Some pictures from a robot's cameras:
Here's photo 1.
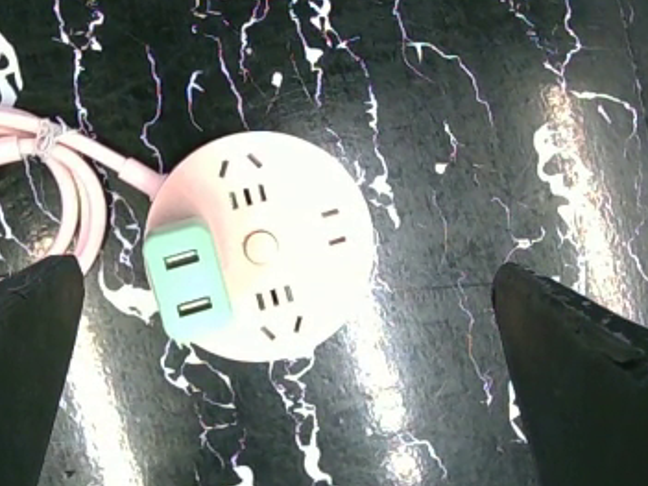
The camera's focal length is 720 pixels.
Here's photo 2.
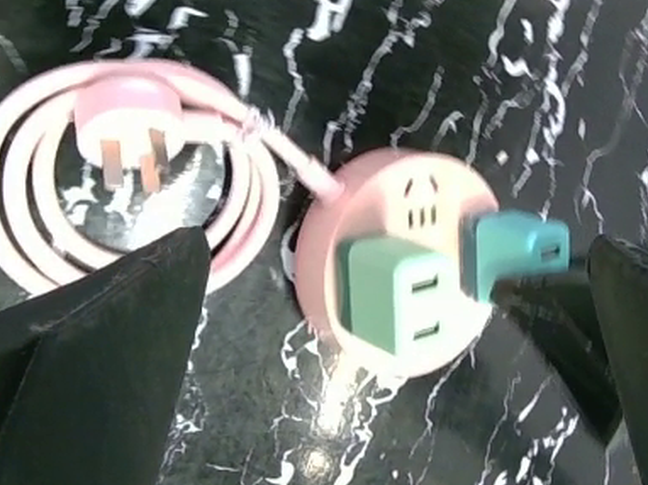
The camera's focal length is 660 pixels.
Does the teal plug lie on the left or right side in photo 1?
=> left
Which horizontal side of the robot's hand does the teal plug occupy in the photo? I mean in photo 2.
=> right
